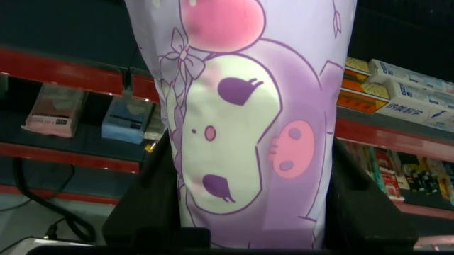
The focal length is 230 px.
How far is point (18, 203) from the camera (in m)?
0.992
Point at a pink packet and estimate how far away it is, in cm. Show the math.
Position in the image: (52, 119)
Edge pixels: (34, 105), (78, 116)
Size in pixels = sqrt((78 - 34)**2 + (116 - 105)**2) = 45 px
True size ~ 12.4 cm
Depth = focal length * true size / size in pixels = 230 * 12.4 / 45 = 63.4 cm
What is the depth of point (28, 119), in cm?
64.5
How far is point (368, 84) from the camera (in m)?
0.385
